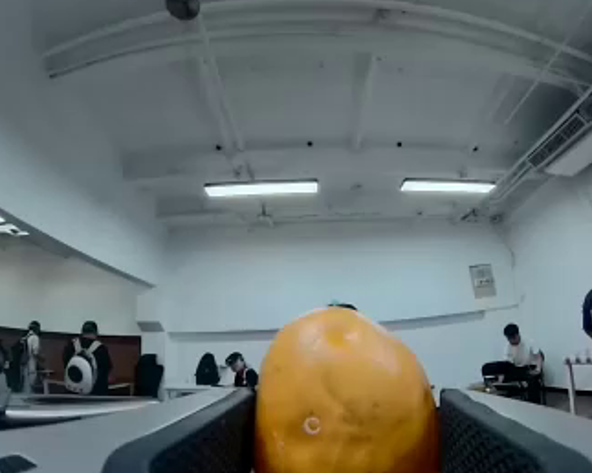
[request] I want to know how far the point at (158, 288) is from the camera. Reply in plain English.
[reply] The z-distance from the camera to the point at (158, 288) is 448.0 cm.
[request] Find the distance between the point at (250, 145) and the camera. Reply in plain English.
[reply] The camera sees the point at (250, 145) at a depth of 349.6 cm.
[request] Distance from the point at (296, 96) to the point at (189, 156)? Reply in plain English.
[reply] Taking depth into account, the point at (189, 156) and the point at (296, 96) are 167.6 cm apart.
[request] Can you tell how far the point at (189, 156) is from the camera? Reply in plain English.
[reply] The camera is separated from the point at (189, 156) by 365.2 cm.
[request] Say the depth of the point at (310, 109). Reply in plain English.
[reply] From the viewpoint of this photo, the point at (310, 109) is 296.0 cm away.
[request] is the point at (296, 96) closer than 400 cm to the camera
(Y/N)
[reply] Y
